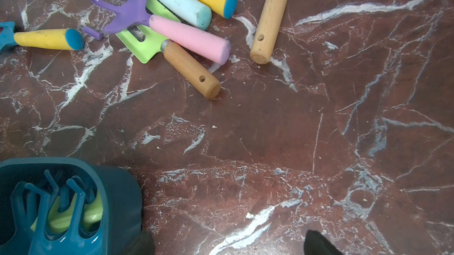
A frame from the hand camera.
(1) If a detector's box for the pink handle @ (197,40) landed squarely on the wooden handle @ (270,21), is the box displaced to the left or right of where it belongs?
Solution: right
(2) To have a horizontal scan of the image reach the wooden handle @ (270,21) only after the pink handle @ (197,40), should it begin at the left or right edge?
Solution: left
